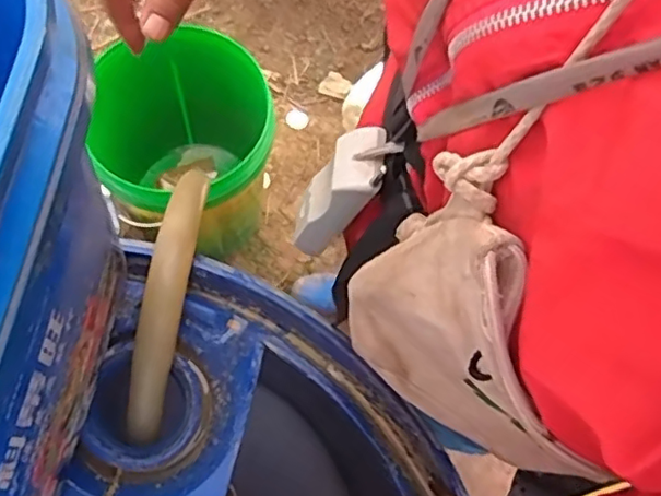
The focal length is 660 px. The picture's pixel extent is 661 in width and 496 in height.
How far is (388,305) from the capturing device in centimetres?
30.7

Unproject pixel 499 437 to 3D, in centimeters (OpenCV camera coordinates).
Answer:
(9.6, 10.8, 37.4)

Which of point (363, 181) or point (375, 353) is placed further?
point (363, 181)

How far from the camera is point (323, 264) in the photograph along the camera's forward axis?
138.4 cm

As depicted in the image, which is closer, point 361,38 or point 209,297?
point 209,297

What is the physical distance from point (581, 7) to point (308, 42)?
155.2cm

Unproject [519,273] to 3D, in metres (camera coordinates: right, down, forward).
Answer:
(0.067, 0.009, 0.239)

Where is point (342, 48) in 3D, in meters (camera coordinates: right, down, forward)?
(0.028, -0.491, 1.690)

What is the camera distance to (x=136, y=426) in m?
0.439

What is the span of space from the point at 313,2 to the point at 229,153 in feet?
2.626

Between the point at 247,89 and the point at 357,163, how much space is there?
72.5cm

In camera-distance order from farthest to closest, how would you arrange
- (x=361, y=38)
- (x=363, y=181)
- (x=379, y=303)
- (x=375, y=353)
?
1. (x=361, y=38)
2. (x=363, y=181)
3. (x=375, y=353)
4. (x=379, y=303)

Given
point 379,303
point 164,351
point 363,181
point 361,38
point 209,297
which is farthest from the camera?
point 361,38

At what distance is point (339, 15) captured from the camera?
1.697 m

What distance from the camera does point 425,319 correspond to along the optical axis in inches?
11.32

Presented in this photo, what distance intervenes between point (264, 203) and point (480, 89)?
48.24 inches

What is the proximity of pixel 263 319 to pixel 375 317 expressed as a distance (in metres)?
0.160

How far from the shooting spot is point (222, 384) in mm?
460

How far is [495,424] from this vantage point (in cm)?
36.5

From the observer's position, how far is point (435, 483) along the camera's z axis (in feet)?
1.443

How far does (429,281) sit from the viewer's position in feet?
0.909

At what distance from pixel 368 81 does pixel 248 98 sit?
1.213ft

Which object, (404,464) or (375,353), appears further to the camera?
(404,464)
